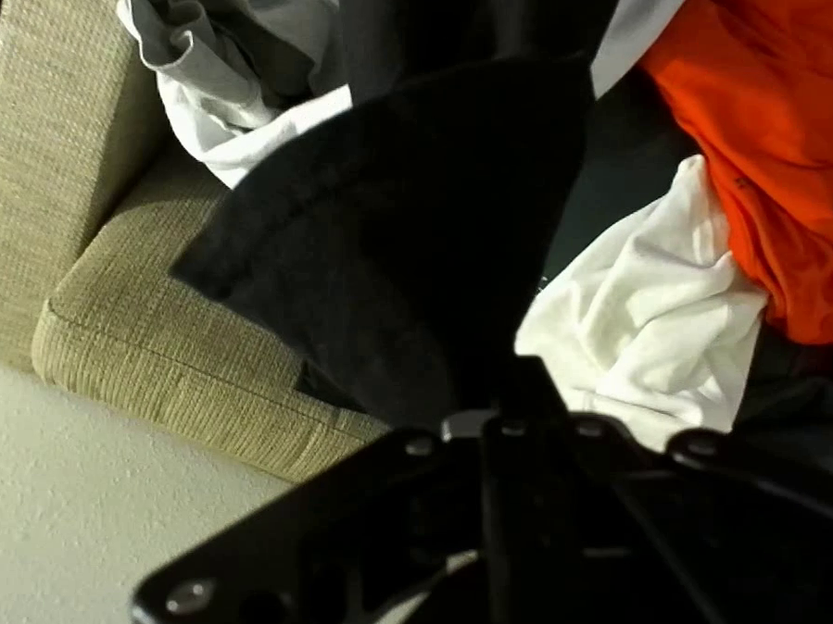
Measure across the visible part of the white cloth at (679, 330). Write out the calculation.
True size ≈ 16.7 cm
Edge pixels: (596, 240), (741, 398)
Size in the image = sqrt((741 - 596)^2 + (398 - 240)^2) = 214 px
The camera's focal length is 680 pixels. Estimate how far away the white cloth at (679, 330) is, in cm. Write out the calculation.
Distance = focal length * true size / size in the image = 680 * 16.7 / 214 = 53.1 cm
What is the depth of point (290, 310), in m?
0.163
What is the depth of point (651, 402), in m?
0.512
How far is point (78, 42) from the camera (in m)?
0.574
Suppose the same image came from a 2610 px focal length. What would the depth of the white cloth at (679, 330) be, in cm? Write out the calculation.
Distance = focal length * true size / size in the image = 2610 * 16.7 / 214 = 203.7 cm
